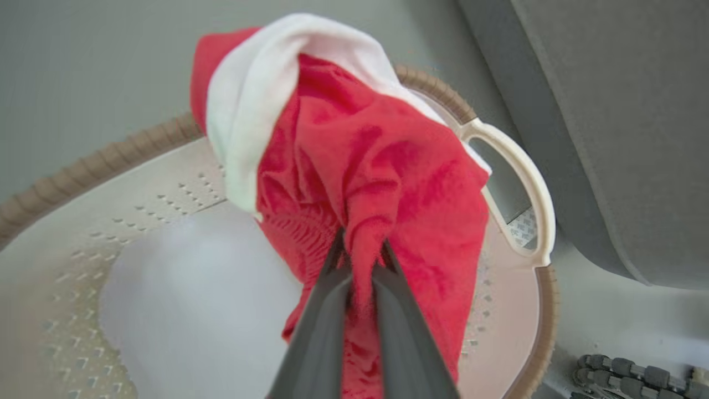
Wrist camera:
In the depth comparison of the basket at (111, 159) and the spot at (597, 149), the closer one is the basket at (111, 159).
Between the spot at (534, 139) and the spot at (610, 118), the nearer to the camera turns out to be the spot at (610, 118).
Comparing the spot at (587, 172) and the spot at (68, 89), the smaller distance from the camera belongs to the spot at (68, 89).
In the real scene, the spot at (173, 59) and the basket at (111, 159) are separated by 0.21 m, point to point.
